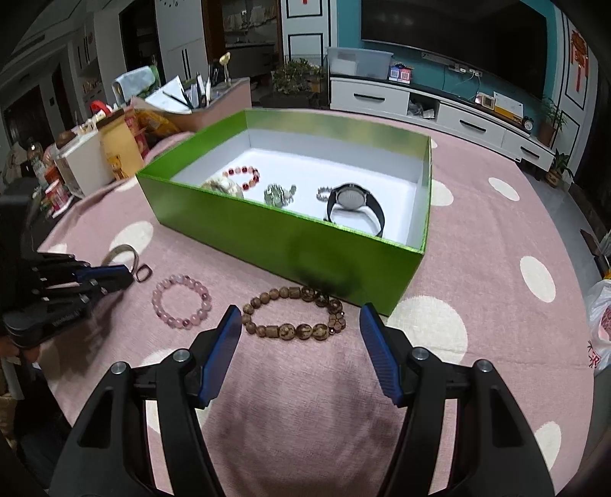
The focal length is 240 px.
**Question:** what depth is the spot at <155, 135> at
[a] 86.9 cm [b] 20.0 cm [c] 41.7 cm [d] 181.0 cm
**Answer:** [c]

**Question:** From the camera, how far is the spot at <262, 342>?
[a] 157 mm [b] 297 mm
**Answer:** [a]

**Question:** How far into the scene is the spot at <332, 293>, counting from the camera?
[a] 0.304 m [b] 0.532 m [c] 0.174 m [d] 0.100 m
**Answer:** [c]

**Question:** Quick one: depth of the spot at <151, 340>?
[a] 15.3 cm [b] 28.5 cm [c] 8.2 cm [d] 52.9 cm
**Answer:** [a]

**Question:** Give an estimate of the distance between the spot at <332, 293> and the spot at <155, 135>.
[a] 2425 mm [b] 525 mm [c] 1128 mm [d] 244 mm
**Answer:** [b]

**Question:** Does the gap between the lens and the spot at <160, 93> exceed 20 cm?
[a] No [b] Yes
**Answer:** [b]

